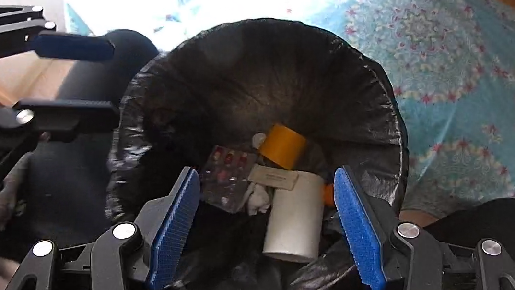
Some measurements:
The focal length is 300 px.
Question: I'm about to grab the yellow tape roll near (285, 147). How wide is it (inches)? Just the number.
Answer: 1.8

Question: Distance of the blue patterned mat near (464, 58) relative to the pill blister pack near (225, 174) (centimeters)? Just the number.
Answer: 36.6

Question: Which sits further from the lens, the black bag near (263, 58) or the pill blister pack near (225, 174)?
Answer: pill blister pack

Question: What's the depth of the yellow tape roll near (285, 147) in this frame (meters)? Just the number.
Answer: 0.323

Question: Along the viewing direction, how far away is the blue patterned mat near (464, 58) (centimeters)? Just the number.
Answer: 35.7

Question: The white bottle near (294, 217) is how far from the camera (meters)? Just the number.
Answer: 0.287

